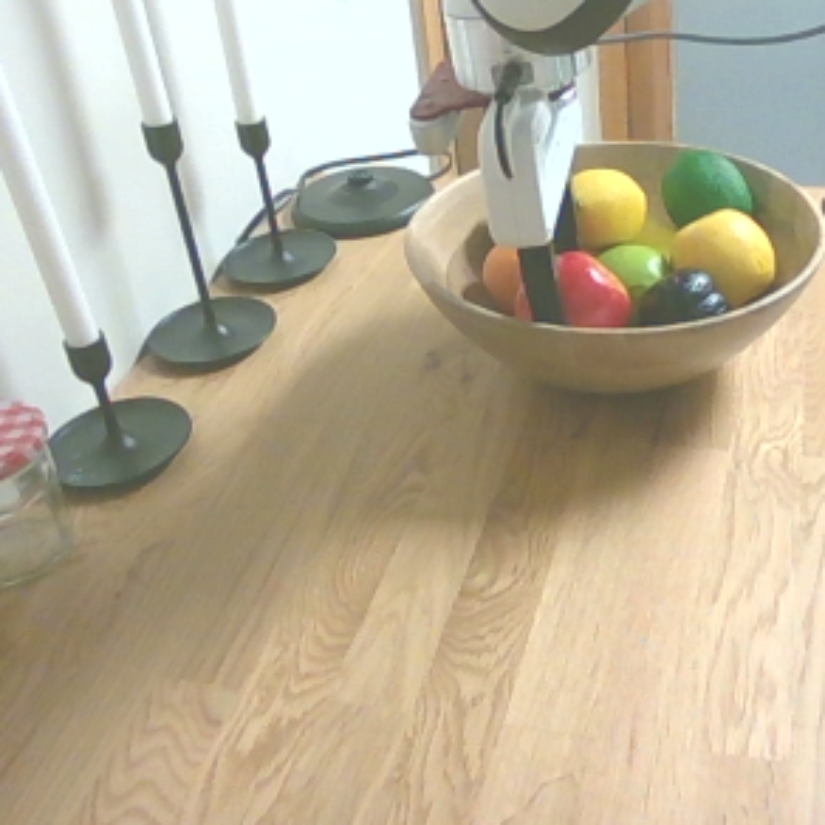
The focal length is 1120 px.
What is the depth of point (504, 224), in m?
0.650
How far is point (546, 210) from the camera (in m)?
0.649
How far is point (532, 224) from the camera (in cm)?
64.8
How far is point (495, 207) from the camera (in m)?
0.647
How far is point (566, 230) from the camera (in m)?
0.806
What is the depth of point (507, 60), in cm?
65.9
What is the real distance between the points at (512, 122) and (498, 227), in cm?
6.2
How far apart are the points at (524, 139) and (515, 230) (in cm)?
5.4
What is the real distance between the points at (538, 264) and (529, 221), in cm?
6.7
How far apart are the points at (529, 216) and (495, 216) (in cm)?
2.0
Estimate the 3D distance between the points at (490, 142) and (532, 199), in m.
0.040
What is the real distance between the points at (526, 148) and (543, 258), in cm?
9.7
